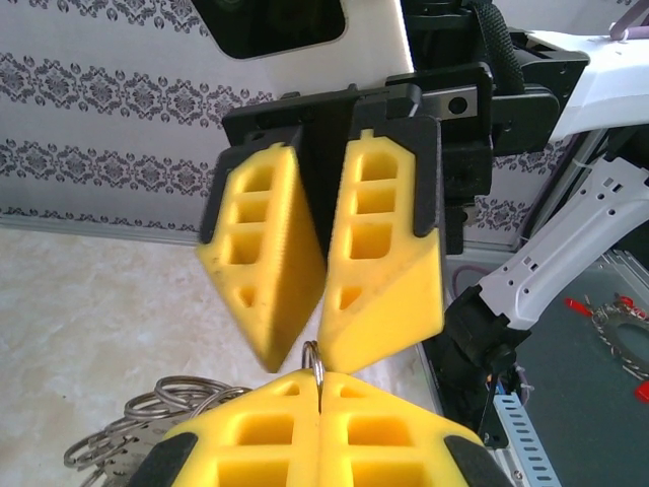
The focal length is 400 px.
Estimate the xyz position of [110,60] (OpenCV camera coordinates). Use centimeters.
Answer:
(-29.5, -26.5, 56.1)

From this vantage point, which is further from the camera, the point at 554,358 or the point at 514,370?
the point at 554,358

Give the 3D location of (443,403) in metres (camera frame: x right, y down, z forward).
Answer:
(0.163, 0.203, 0.514)

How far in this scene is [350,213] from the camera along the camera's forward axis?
0.103 meters

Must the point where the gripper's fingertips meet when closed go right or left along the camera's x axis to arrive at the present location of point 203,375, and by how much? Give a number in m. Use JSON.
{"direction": "left", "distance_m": 0.142}

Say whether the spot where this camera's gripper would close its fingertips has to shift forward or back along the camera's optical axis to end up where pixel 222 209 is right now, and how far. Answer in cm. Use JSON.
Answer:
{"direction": "forward", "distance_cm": 2.3}

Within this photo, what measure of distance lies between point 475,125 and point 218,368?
45.1cm

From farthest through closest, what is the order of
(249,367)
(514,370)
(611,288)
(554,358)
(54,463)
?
(611,288) → (554,358) → (514,370) → (249,367) → (54,463)

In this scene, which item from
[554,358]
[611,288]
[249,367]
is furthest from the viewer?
[611,288]

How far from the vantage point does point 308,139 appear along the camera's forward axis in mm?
140

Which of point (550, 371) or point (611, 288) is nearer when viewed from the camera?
point (550, 371)

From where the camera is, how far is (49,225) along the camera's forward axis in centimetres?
67.3

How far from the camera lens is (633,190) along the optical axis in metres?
0.357

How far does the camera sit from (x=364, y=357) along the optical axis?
96mm

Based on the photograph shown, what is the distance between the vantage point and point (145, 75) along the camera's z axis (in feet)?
1.891

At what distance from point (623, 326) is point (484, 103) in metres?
0.760

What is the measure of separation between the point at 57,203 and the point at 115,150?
0.163m

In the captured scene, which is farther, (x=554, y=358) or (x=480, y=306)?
(x=554, y=358)

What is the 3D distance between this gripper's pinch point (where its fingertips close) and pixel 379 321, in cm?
2.2

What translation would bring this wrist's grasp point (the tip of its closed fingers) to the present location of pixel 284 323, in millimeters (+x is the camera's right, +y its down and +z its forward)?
(-10, -14, 11)

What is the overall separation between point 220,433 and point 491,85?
129 mm

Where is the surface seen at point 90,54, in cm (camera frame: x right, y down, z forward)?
(-31.9, -27.1, 55.5)

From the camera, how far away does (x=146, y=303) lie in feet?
1.835

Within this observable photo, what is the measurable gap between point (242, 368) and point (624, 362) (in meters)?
0.598

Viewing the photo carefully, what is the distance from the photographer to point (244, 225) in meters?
0.112

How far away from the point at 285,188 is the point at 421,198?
0.039 metres

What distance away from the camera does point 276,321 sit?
0.326ft
